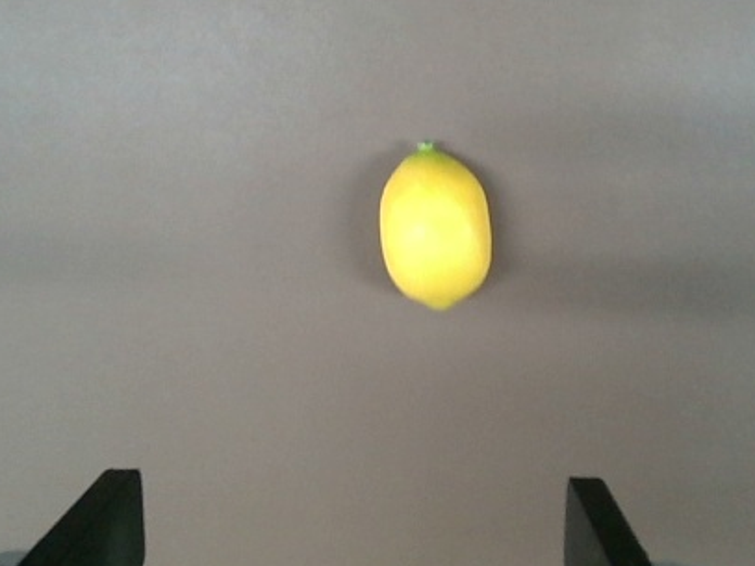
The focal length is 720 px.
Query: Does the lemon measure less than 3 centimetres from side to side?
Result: Nope.
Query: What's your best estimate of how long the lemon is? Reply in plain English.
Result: 9.1 centimetres.
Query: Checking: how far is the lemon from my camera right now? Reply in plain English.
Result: About 38.2 centimetres from the camera.
